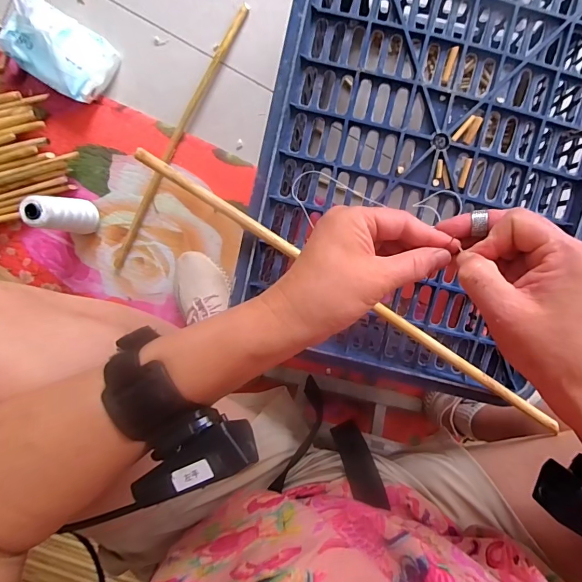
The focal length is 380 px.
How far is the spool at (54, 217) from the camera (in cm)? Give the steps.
Endpoints: (18, 206), (100, 220)
Actual span ~ 12.7 cm
Span in the image = sqrt((100 - 18)**2 + (220 - 206)**2) = 83 px
Depth = focal length * actual span / span in the image = 380 * 12.7 / 83 = 58.1 cm
